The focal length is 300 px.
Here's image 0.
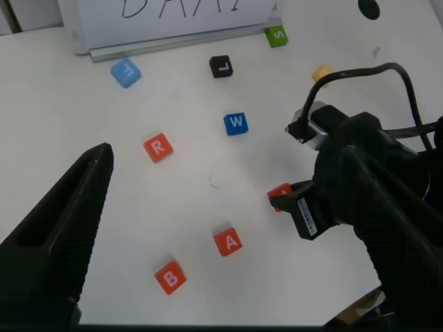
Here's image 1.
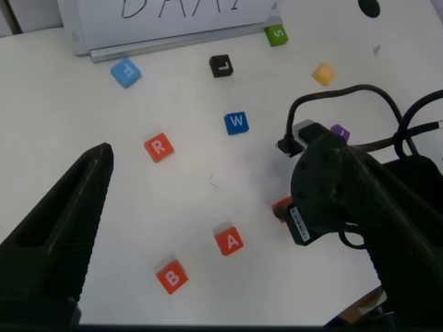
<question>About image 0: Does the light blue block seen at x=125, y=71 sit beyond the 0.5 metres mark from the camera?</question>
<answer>no</answer>
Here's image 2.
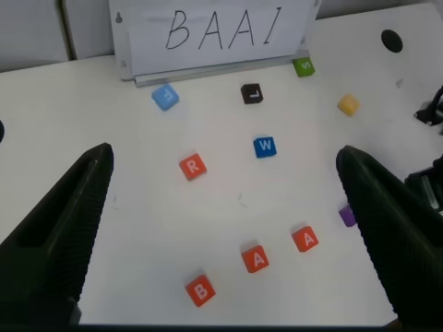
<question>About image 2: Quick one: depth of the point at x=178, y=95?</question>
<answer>~0.457 metres</answer>
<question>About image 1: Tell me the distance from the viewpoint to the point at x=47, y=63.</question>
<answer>~0.383 metres</answer>
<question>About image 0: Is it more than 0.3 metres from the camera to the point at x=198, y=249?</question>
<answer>yes</answer>
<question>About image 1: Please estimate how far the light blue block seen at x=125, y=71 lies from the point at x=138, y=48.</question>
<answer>~0.044 metres</answer>
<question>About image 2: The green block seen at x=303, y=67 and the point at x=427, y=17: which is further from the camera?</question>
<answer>the point at x=427, y=17</answer>
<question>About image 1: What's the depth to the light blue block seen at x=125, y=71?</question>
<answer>~0.403 metres</answer>
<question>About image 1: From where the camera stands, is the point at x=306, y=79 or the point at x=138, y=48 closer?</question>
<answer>the point at x=138, y=48</answer>
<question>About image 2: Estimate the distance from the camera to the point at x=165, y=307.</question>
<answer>~0.385 metres</answer>
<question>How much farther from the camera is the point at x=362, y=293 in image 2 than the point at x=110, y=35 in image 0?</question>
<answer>0.100 metres</answer>
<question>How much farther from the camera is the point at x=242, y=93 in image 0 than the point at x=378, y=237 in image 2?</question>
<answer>0.388 metres</answer>
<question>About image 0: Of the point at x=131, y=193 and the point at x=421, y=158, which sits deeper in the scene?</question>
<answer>the point at x=131, y=193</answer>
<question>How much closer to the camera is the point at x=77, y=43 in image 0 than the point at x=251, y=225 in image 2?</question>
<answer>0.076 metres</answer>
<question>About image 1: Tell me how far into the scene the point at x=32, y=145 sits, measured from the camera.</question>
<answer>~0.356 metres</answer>
